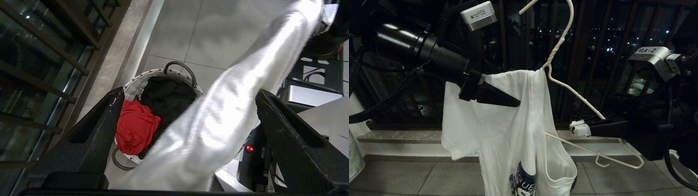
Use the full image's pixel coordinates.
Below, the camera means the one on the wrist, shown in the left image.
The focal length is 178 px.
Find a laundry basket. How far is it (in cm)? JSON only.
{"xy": [152, 74], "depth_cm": 73.4}
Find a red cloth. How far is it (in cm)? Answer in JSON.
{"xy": [136, 127], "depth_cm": 64.6}
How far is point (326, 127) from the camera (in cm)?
32.5
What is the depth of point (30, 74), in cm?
58.0
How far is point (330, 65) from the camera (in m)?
0.535
